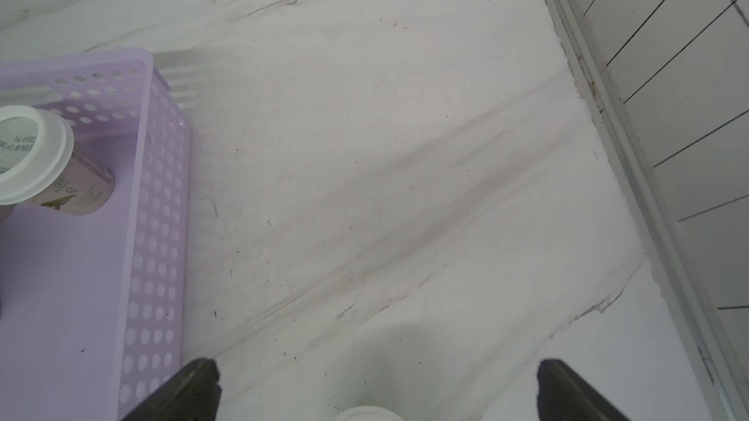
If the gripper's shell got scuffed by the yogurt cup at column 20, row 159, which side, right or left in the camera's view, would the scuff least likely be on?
right
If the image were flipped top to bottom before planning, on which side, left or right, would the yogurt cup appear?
left
